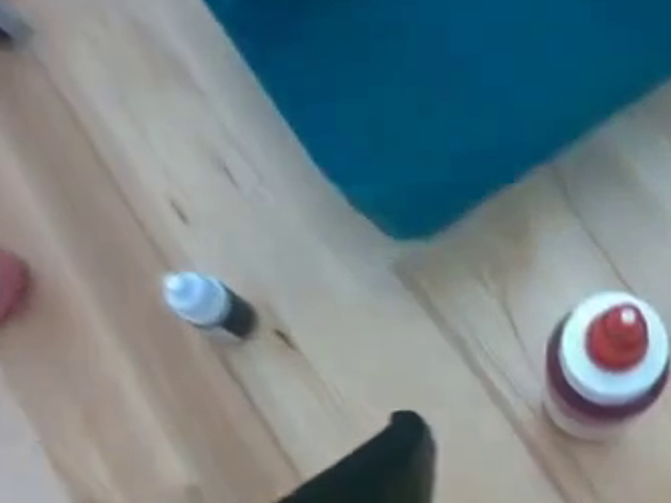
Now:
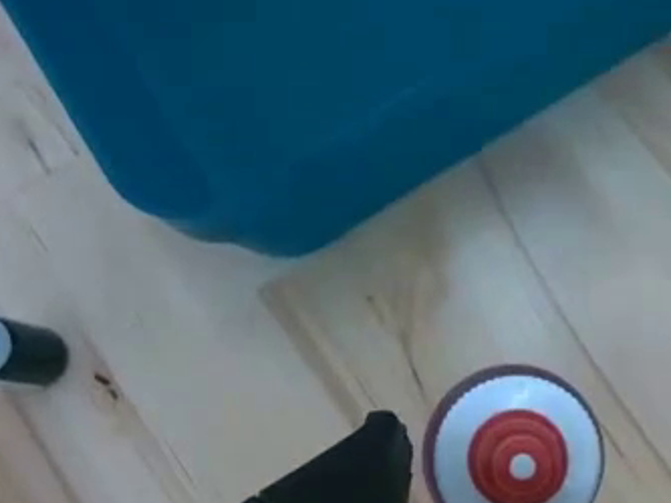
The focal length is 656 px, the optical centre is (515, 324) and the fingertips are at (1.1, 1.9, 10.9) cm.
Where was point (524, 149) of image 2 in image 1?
[587, 158]
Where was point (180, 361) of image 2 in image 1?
[336, 319]
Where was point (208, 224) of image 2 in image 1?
[371, 200]
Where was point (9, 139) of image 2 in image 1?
[209, 168]
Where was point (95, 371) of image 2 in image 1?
[275, 328]
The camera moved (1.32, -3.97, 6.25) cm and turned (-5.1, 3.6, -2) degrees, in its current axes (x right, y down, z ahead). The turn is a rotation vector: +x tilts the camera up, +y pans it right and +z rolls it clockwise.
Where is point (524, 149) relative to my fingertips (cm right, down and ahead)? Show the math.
Match in image 1: (587, 158)
Lens distortion: small
With the camera's turn undone = (587, 158) rotated by (5.1, -3.6, 2) degrees = (554, 97)
Parallax in y = 97 − 149 = -52 px
Pixels from centre = 97 − 324 = -227 px
Depth = (focal length × move down − pixels from centre × move ahead) / parallax = (656 × (-3.97) − (-227) × 6.25) / (-52) = (-2604.32 − (-1418.75)) / (-52) = -1185.57 / (-52) = 22.8 cm
Right of the camera = (x − centre x) × depth / focal length = (524 − 515) × 22.8 / 656 = 0.3 cm
Down from the camera = (y − centre y) × depth / focal length = (149 − 324) × 22.8 / 656 = -6.1 cm
Offset = (right, down, depth) − fingertips = (0.3, -6.1, 22.8) − (1.1, 1.9, 10.9) = (-0.8, -8.0, 11.9) cm
Between the fingers? no
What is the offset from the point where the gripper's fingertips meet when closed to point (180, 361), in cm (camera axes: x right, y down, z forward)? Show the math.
Match in image 1: (336, 319)
Lens distortion: small
With the camera's turn undone = (336, 319) rotated by (5.1, -3.6, 2) degrees = (291, 253)
Parallax in x = 291 − 180 = 111 px
Pixels from centre = 291 − 515 = -224 px
Depth = (focal length × move right − pixels from centre × move ahead) / parallax = (656 × 1.32 − (-224) × 6.25) / 111 = (865.92 − (-1400)) / 111 = 2265.92 / 111 = 20.4 cm
Right of the camera = (x − centre x) × depth / focal length = (180 − 515) × 20.4 / 656 = -10.4 cm
Down from the camera = (y − centre y) × depth / focal length = (361 − 324) × 20.4 / 656 = 1.2 cm
Offset = (right, down, depth) − fingertips = (-10.4, 1.2, 20.4) − (1.1, 1.9, 10.9) = (-11.5, -0.7, 9.5) cm
Between the fingers? no
